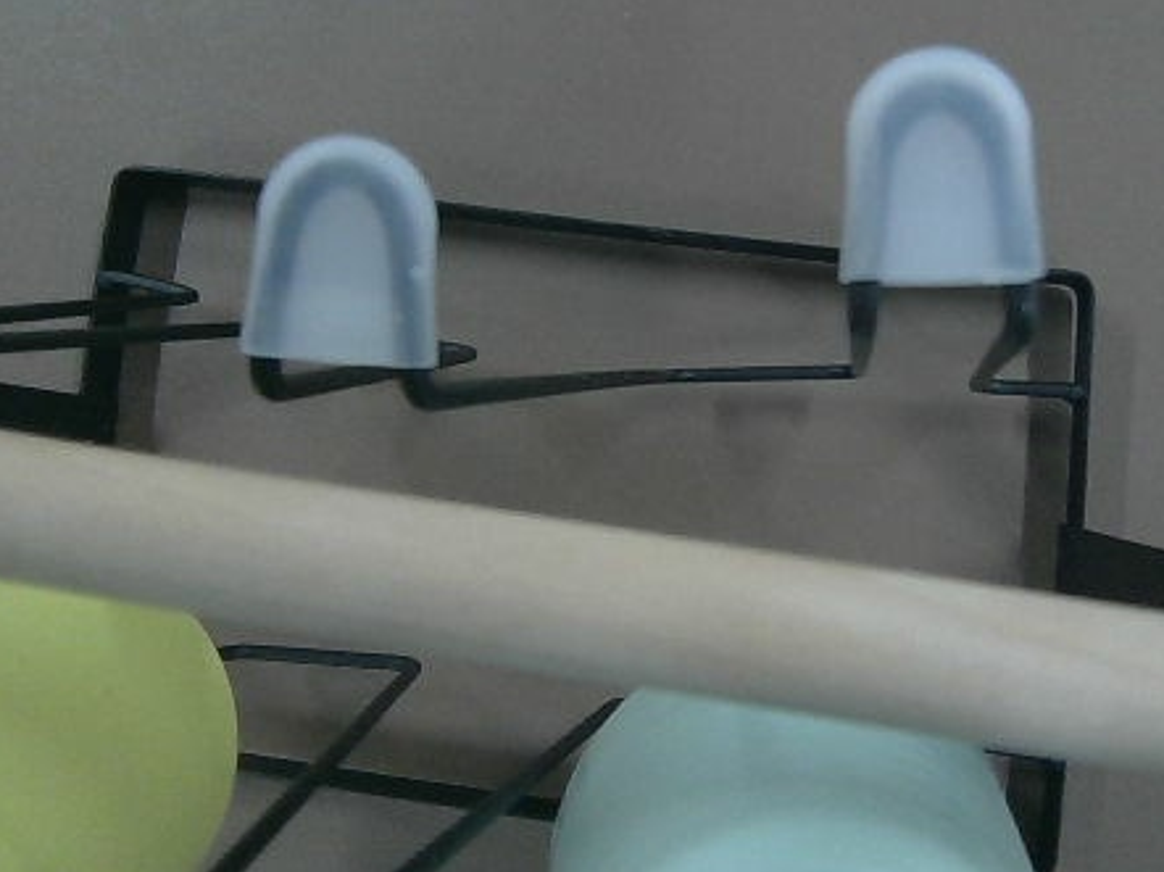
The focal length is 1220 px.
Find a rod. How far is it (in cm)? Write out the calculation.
Position in the image: (1025, 670)
Endpoints: (632, 686), (656, 535)
Size in pixels = sqrt((656 - 632)**2 + (686 - 535)**2) = 153 px
Physical size ~ 1.3 cm
Distance from the camera = focal length * physical size / size in pixels = 1220 * 1.3 / 153 = 10.4 cm
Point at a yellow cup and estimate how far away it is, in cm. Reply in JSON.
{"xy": [59, 723], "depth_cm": 15.8}
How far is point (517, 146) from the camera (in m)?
0.295
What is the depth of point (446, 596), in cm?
10.6
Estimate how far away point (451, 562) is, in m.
0.107
